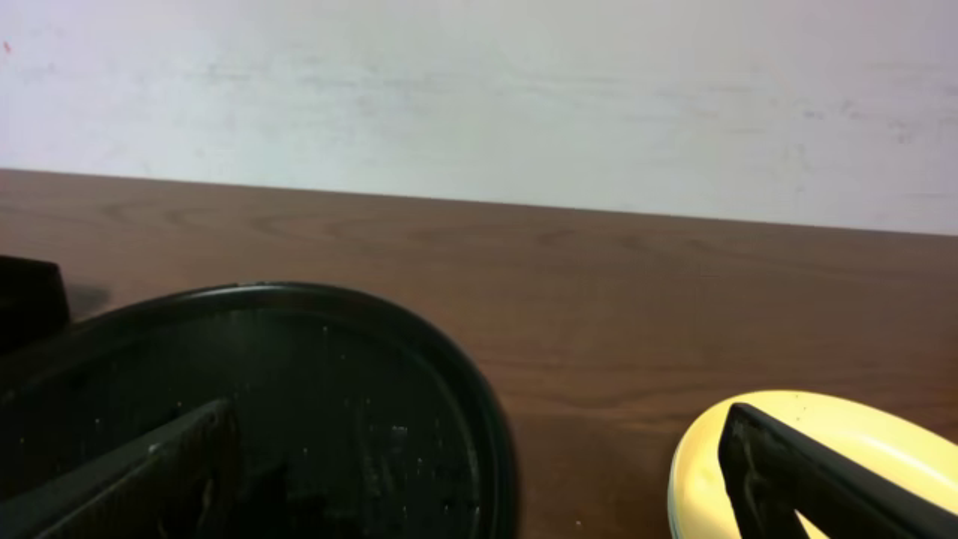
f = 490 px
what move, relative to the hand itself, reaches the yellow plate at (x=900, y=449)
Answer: right 0.220 meters; down 0.119 meters; forward 0.118 meters
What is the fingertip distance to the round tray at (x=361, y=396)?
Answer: 0.223 meters
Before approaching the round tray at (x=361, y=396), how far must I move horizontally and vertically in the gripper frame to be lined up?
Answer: left 0.071 meters; down 0.127 meters
